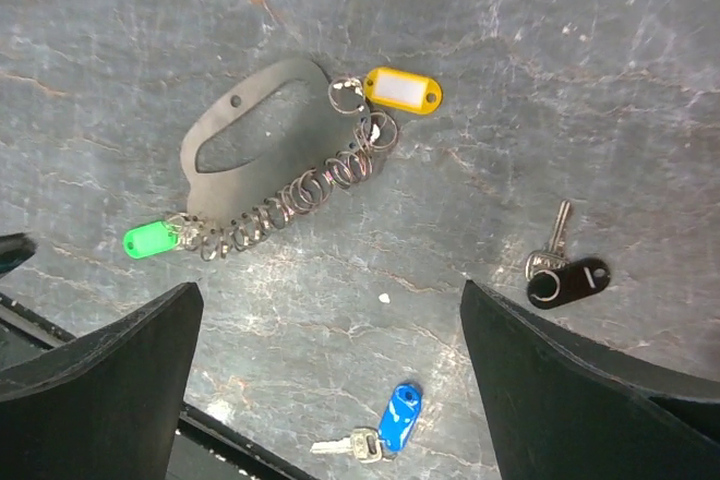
(1) If this picture were rotated 90 degrees counterclockwise, which of the blue key at pixel (404, 407) or the yellow-capped key at pixel (397, 90) would be further left?
Solution: the yellow-capped key
(2) Gust hitting the black-capped key at pixel (561, 286) on its centre-facing side: would it move left or right in the photo?
Solution: right
(3) If a zoomed-in crop is centered on the black-capped key at pixel (561, 286) and I want it on the blue key at pixel (404, 407) instead, which way do I slide the crop, right or left?
Solution: left
